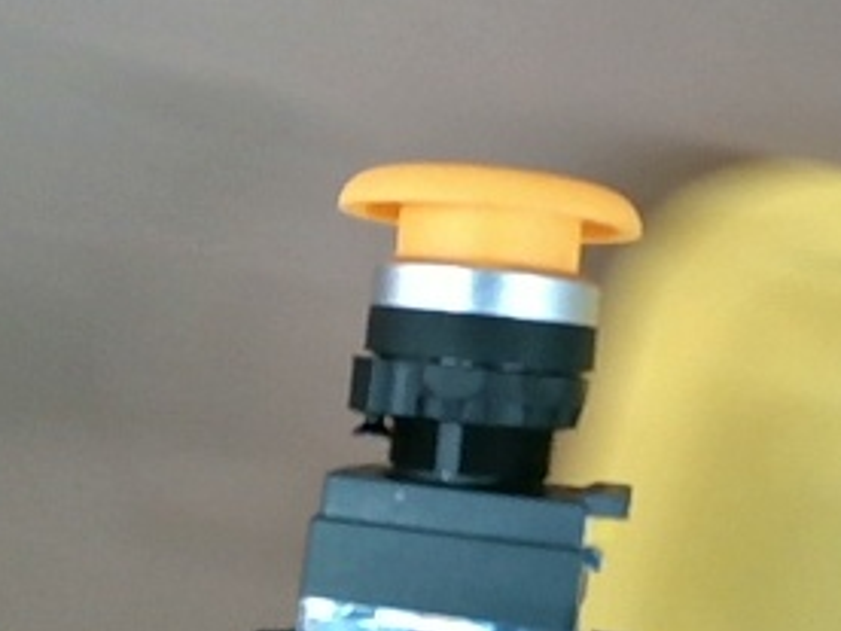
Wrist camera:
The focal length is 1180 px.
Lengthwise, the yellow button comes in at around 0.038 m.
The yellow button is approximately 0.012 m in width.
